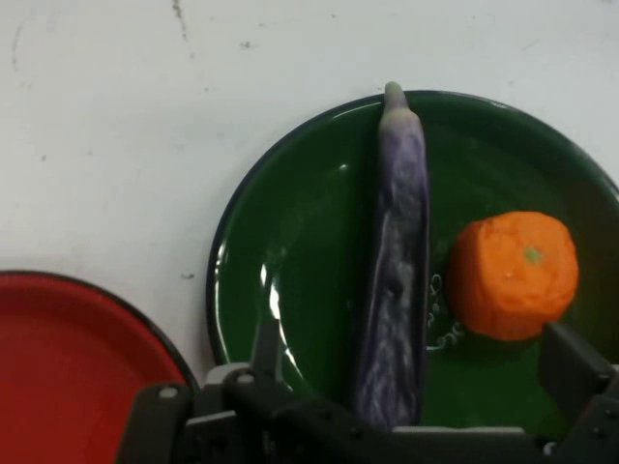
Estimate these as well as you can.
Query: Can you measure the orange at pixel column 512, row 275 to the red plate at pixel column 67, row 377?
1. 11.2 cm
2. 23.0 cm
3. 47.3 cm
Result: 2.
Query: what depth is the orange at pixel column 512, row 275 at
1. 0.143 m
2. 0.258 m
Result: 2.
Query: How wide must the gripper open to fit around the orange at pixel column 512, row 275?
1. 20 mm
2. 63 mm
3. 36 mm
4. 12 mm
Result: 2.
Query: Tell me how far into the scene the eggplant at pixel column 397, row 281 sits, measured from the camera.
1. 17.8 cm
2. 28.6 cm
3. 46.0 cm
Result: 2.
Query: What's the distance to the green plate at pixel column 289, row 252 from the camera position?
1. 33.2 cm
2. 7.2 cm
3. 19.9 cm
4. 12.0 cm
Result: 1.
